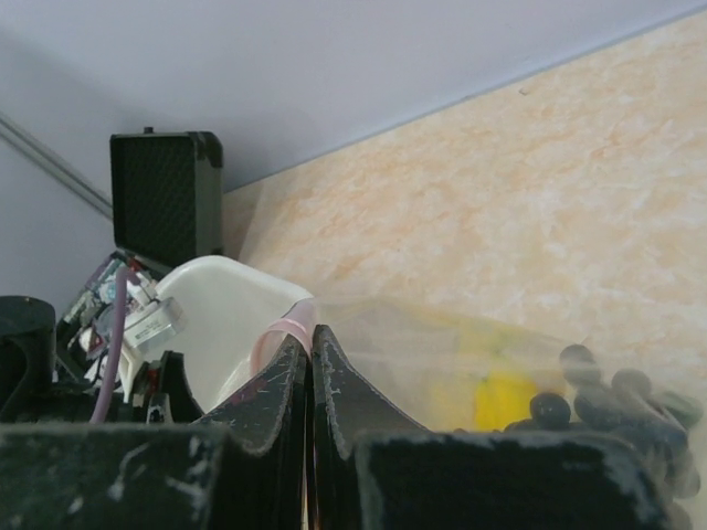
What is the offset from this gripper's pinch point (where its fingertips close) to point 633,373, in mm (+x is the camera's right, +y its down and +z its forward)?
(232, 64, 236)

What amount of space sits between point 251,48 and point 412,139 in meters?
0.272

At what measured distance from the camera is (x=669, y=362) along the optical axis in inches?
14.82

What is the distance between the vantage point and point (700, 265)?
0.406 meters

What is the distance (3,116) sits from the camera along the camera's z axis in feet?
2.746

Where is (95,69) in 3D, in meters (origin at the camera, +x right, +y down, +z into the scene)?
(-0.419, -0.319, 0.747)

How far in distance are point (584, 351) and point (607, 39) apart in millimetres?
436

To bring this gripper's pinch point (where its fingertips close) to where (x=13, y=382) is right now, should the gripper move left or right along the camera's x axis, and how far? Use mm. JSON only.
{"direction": "left", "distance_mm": 210}

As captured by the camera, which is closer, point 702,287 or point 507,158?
point 702,287

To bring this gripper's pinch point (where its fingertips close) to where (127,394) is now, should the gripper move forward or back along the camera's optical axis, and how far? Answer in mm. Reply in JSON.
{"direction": "forward", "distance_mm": 180}

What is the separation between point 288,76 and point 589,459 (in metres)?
0.763

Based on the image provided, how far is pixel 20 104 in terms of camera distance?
0.814 m

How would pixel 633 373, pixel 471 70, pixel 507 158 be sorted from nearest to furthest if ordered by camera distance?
pixel 633 373
pixel 507 158
pixel 471 70

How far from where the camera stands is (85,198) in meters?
0.968

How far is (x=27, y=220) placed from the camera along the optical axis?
33.82 inches

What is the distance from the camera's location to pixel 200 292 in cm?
55.6

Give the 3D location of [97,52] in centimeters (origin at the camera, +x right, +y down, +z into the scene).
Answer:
(-40.2, -33.4, 72.2)

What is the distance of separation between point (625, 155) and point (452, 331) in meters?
0.256

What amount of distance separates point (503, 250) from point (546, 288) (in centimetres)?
6.7

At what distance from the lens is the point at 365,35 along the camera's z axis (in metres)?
0.659

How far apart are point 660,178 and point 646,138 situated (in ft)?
0.191

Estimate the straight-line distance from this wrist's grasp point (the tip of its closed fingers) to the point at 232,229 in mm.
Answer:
701

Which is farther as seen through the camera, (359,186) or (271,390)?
(359,186)

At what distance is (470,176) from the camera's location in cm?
59.9

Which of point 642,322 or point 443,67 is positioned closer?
point 642,322

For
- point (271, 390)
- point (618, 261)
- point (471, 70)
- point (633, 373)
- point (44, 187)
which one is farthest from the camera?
point (44, 187)

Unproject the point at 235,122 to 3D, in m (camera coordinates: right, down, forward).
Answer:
(-0.202, -0.245, 0.807)
